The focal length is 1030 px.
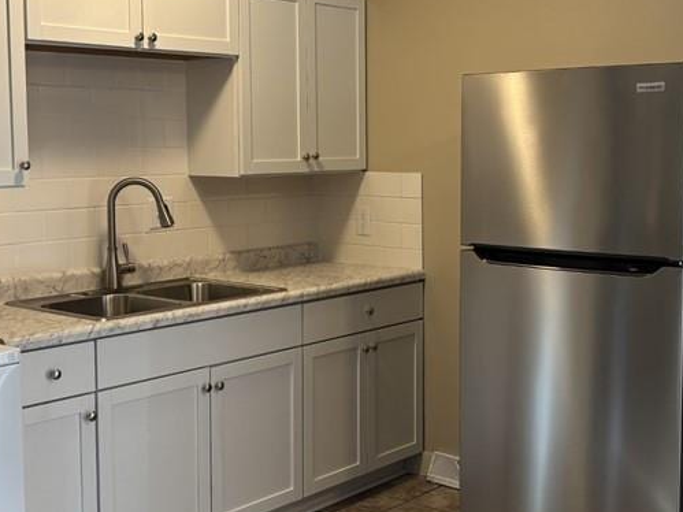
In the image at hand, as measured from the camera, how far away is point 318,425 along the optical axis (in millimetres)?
3797

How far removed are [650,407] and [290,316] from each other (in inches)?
52.4

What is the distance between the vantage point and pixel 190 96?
396cm

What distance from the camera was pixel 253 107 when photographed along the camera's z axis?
3.84m

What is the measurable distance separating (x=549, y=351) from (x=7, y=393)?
1.50 m

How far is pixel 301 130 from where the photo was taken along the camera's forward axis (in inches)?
159

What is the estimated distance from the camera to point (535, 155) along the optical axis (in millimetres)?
2957

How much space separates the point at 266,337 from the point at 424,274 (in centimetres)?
90

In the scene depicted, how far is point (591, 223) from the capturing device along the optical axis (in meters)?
2.86

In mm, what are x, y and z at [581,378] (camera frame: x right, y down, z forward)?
(686, 350, 2932)

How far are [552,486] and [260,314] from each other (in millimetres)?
1131

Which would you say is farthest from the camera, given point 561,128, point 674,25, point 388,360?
point 388,360

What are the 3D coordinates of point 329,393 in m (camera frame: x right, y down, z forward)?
(-0.04, 0.51, 3.83)

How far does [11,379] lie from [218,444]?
2.98ft

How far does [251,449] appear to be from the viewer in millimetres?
3545

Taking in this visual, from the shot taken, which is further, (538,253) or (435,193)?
(435,193)

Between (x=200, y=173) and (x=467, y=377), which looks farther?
(x=200, y=173)

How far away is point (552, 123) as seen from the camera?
291 centimetres

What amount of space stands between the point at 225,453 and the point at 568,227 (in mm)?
1382

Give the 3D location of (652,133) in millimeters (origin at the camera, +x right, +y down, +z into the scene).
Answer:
(831, -327, 2713)

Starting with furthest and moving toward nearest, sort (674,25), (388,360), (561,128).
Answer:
(388,360) → (674,25) → (561,128)

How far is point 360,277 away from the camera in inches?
157

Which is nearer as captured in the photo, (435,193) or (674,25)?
(674,25)
